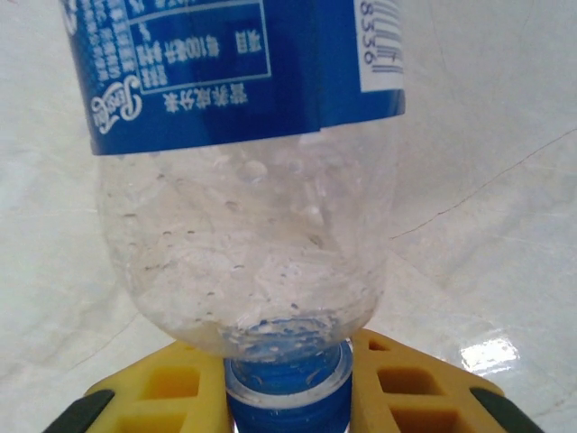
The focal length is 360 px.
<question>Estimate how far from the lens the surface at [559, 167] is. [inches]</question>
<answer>4.6 inches</answer>
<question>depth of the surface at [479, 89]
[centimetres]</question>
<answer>11.8 centimetres</answer>
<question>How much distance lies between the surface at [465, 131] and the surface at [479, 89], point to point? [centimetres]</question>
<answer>1.4 centimetres</answer>
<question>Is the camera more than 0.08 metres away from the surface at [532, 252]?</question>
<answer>yes</answer>
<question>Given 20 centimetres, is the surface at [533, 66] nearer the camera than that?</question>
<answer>yes</answer>
